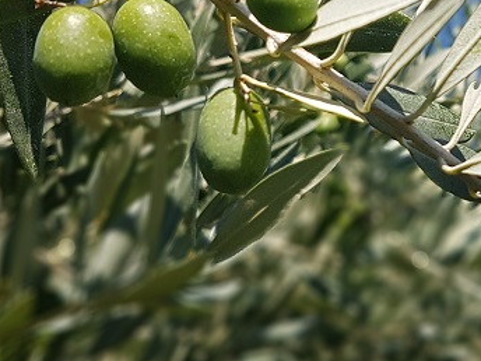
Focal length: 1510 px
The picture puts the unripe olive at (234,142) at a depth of 0.284 m.
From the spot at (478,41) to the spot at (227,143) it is 0.052 m.
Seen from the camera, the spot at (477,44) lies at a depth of 0.296 m.
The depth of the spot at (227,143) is 0.284 m.
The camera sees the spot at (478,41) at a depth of 0.296 m.
